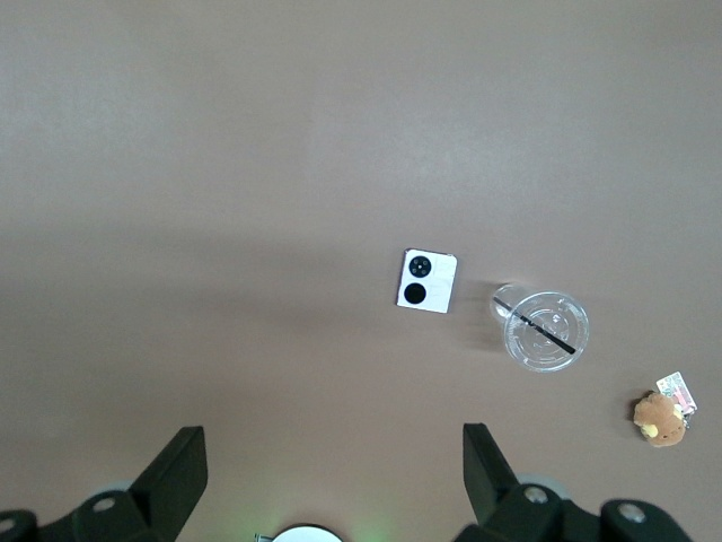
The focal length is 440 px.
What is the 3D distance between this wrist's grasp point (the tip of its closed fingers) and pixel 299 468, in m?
0.60

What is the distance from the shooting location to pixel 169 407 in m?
0.69

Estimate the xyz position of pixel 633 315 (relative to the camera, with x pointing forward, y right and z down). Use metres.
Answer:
(0.642, 0.400, 0.063)

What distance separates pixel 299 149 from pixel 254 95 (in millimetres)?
96

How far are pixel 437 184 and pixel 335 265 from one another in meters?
0.19

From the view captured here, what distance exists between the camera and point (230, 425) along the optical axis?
0.69m

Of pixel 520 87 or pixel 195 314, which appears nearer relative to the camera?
pixel 520 87

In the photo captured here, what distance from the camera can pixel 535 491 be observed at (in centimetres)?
10.3

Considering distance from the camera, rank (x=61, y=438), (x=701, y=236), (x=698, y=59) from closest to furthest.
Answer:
(x=698, y=59) → (x=701, y=236) → (x=61, y=438)

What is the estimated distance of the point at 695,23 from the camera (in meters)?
0.57

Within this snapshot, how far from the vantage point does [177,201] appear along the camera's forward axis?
633 mm

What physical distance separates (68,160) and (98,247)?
0.13 meters

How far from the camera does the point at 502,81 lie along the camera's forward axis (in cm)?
59.1

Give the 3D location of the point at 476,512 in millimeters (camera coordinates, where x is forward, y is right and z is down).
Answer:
(131, 34, 72)

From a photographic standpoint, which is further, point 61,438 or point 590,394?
point 61,438

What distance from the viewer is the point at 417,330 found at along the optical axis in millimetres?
657

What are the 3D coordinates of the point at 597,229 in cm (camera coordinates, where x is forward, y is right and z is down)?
(62.2, 33.5, -6.2)

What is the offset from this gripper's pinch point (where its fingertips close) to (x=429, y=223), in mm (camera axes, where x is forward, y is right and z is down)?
(465, 105, -131)

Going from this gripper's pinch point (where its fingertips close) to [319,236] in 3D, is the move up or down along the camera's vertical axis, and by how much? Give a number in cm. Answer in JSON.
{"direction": "up", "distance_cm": 11.2}

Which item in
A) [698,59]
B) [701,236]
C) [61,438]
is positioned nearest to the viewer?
[698,59]

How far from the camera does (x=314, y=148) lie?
61.5cm

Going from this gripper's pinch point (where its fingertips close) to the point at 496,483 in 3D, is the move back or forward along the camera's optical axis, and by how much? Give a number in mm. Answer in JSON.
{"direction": "back", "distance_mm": 50}

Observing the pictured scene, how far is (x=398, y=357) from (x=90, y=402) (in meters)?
0.50

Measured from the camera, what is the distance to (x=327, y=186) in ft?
2.05

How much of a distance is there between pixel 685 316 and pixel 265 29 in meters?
0.73

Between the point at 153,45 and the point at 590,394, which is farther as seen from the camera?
the point at 590,394

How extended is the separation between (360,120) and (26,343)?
0.62 m
